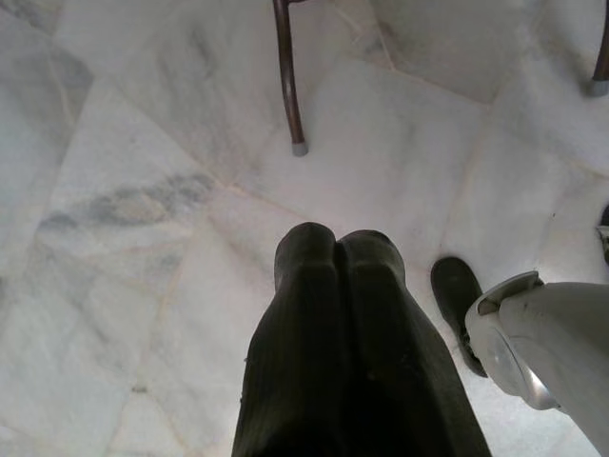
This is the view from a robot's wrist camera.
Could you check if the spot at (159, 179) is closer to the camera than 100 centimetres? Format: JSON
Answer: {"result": true}
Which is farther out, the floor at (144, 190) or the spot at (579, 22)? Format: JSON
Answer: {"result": "floor at (144, 190)"}
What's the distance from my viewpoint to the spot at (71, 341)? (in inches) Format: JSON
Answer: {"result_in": 29.9}
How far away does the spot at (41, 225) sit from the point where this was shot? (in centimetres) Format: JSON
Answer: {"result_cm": 77.2}
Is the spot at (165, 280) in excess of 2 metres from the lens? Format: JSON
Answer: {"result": false}
